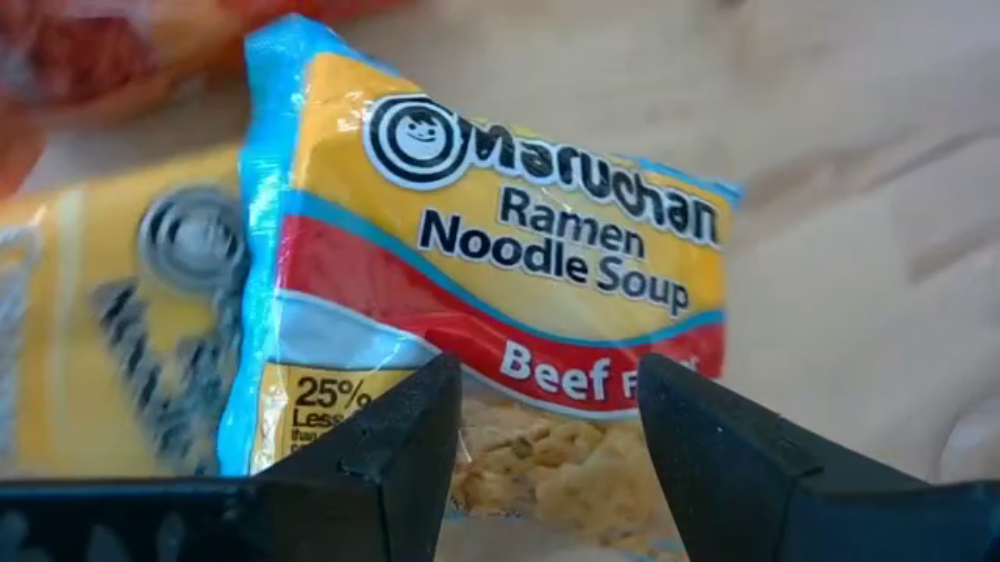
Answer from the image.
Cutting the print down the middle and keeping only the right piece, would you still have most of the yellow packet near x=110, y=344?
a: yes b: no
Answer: b
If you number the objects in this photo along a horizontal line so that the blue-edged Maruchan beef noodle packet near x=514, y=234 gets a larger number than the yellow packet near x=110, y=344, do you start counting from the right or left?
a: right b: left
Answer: b
